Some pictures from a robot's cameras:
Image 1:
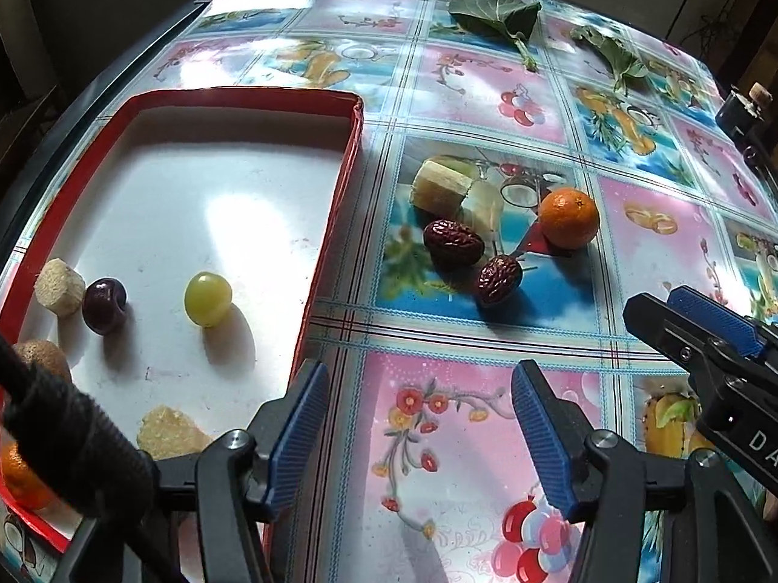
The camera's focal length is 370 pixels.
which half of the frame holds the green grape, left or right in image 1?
Left.
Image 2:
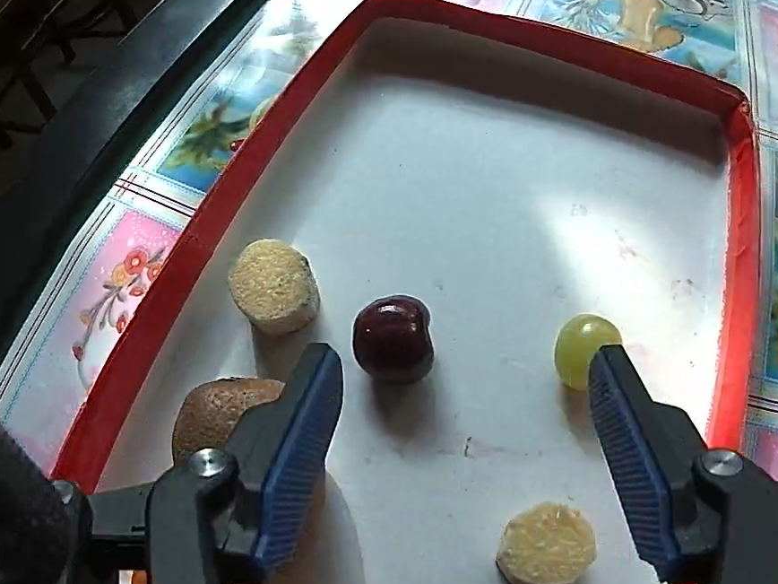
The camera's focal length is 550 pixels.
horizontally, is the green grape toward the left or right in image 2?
Right.
